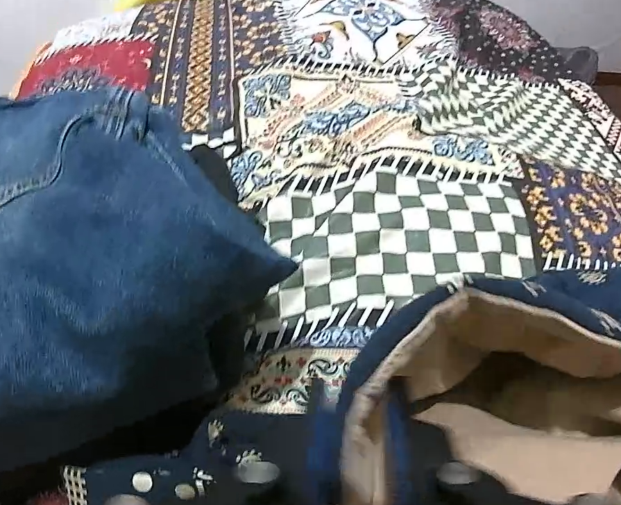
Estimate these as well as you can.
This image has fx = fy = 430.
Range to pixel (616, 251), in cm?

roughly 26.3 cm

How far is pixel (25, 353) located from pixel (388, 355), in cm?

roughly 10.5 cm

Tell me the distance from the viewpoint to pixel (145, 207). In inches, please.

roughly 4.7 in

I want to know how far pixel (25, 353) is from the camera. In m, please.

roughly 0.104 m

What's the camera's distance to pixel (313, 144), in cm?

roughly 28.6 cm

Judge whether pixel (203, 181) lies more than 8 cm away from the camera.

yes

